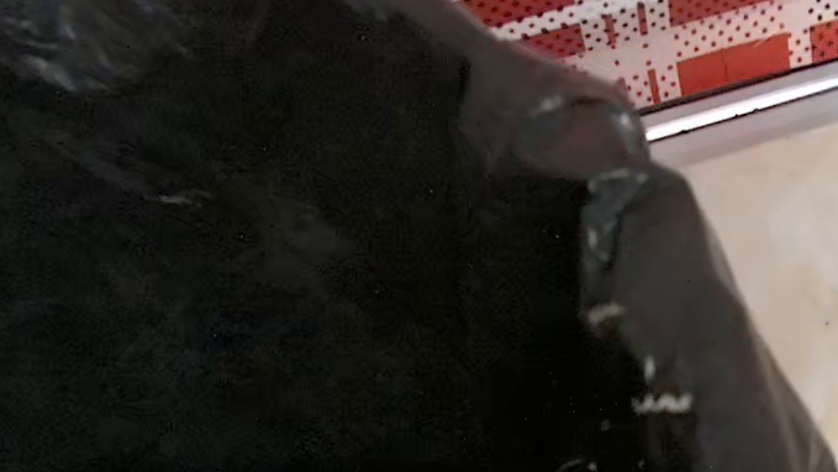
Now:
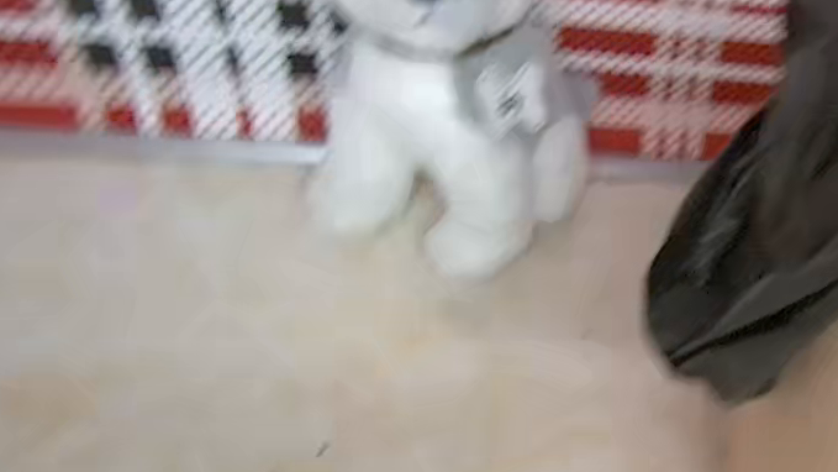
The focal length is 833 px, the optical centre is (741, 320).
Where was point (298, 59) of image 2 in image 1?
hidden
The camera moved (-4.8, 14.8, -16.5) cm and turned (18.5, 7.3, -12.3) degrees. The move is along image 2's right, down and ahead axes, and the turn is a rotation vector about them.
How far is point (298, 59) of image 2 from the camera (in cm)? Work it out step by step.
Match in image 1: hidden, so can't triangulate
Estimated depth ≈ 53.9 cm
